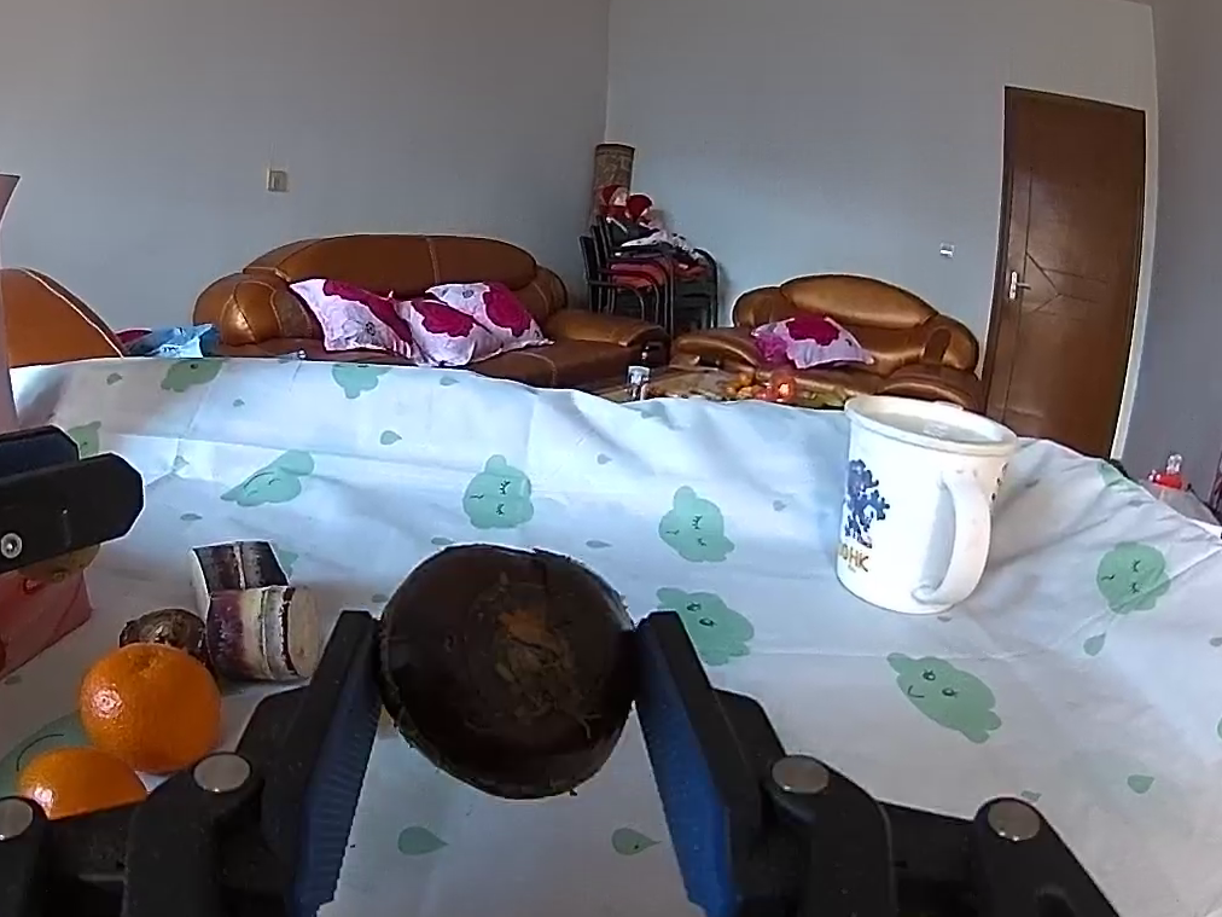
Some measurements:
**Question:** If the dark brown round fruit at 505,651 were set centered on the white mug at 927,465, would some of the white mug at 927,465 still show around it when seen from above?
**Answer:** yes

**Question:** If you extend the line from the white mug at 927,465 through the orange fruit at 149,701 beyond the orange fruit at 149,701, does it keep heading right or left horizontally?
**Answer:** left

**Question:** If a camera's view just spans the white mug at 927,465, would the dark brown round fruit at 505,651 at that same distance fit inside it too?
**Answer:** yes

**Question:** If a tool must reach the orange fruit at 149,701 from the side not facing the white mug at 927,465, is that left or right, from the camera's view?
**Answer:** left

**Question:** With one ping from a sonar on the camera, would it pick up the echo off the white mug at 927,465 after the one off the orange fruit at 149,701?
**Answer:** yes

